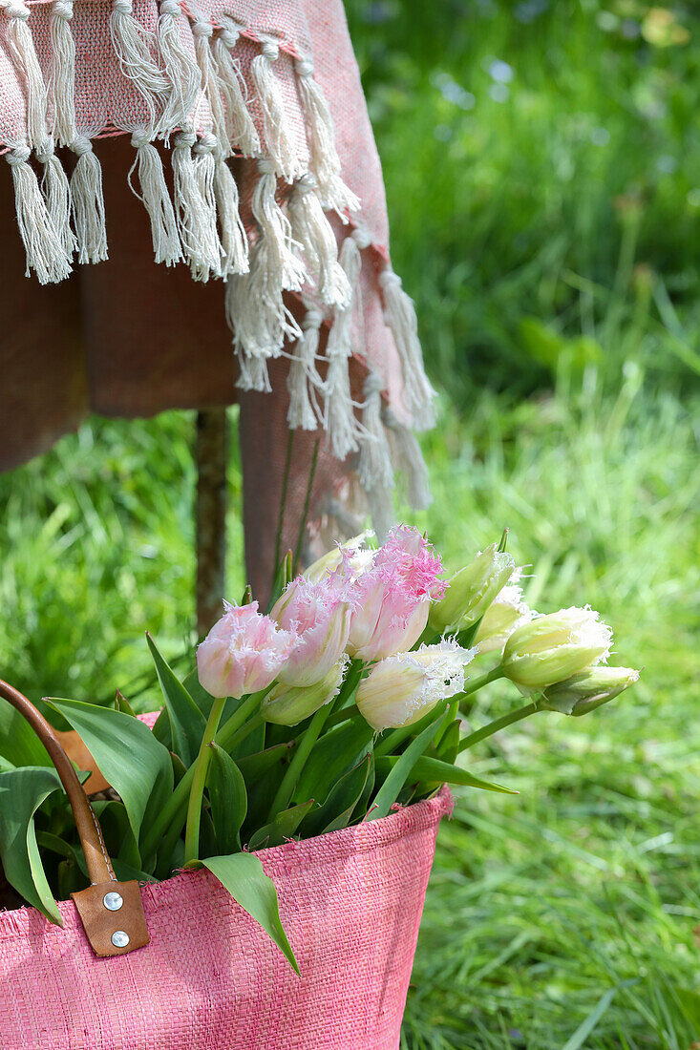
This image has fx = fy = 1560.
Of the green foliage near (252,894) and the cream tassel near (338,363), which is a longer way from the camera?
the cream tassel
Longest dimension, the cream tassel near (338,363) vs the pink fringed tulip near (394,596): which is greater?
the cream tassel
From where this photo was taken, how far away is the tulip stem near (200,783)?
approx. 802 mm
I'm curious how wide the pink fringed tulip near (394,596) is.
approx. 47 mm
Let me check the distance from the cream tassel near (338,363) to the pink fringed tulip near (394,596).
approx. 265 mm
